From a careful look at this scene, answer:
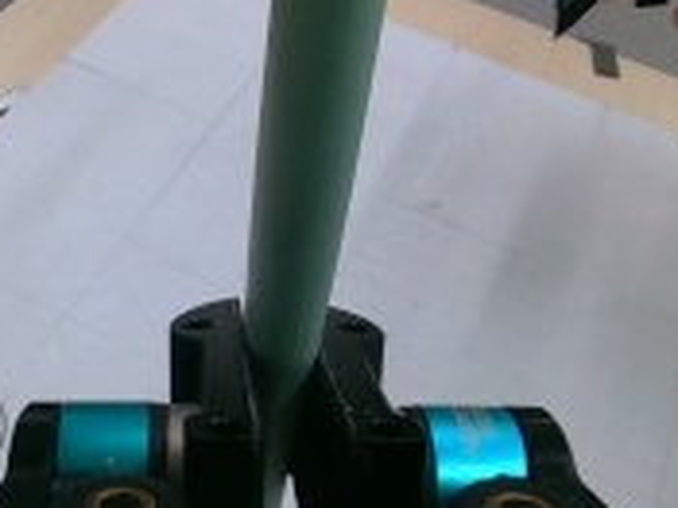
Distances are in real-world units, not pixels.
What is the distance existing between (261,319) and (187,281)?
42.8 centimetres

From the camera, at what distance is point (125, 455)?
0.260 ft

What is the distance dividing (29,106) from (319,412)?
545 mm

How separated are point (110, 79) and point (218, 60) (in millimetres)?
88

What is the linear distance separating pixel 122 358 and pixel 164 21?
1.048ft

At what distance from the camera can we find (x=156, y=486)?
6.9 centimetres

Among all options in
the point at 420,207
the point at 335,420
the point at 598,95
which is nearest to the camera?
the point at 335,420

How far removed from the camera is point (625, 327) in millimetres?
574

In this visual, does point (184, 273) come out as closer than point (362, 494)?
No

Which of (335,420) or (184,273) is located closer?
(335,420)

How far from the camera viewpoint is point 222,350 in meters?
0.099

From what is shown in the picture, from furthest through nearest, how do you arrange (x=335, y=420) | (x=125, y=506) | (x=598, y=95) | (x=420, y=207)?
(x=598, y=95) → (x=420, y=207) → (x=335, y=420) → (x=125, y=506)

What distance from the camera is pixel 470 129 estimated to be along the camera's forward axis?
670 mm

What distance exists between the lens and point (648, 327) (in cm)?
57.9

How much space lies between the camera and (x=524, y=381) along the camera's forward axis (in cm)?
52.7

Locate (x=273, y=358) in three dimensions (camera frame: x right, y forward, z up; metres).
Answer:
(-0.008, 0.100, -0.012)

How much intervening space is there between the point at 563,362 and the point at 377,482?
18.97 inches

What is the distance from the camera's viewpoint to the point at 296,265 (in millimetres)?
92

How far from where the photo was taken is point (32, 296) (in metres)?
0.480

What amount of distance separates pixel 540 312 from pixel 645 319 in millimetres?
70

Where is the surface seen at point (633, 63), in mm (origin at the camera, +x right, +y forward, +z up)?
(246, 799, 161)

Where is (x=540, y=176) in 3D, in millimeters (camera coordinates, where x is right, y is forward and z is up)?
(141, 653, 54)

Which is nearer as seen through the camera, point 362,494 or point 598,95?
point 362,494
